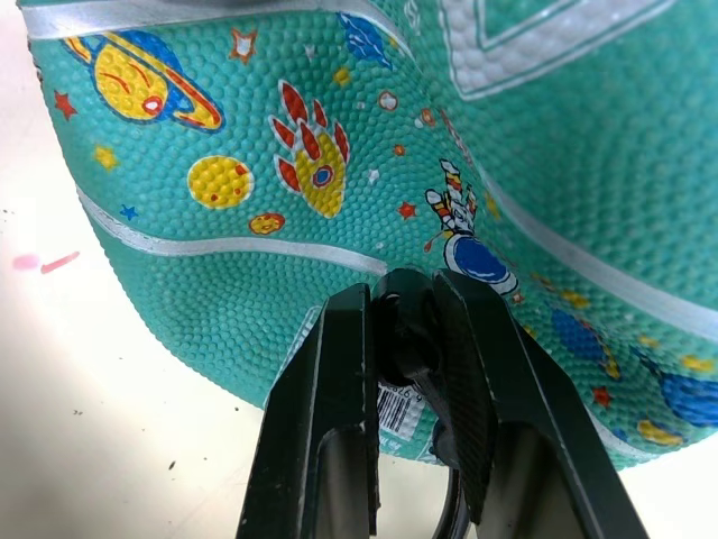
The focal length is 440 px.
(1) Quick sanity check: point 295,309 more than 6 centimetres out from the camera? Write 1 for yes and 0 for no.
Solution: 1
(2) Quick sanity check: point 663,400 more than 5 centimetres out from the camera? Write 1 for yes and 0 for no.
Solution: 1
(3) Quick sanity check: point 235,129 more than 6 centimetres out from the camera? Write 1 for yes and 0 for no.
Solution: 1
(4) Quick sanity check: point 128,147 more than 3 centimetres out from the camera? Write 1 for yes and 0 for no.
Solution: 1
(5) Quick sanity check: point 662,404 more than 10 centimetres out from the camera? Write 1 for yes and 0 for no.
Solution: 0
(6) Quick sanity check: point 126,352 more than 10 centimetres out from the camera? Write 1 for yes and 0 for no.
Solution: 1
